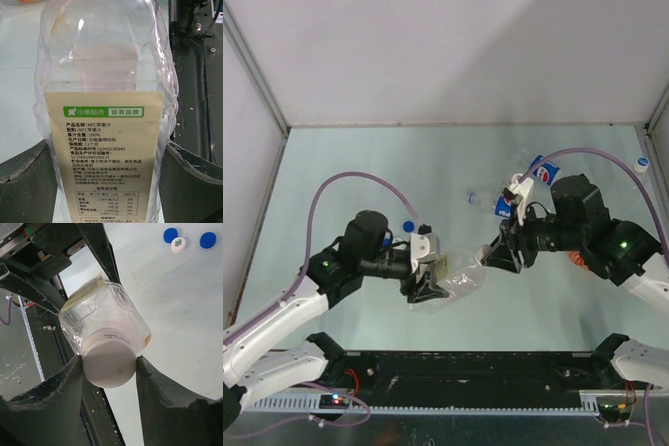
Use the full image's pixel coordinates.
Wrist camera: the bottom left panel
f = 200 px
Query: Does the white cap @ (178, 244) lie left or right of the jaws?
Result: right
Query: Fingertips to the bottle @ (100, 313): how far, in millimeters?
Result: 48
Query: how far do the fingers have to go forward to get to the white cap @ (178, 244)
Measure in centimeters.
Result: 32.9
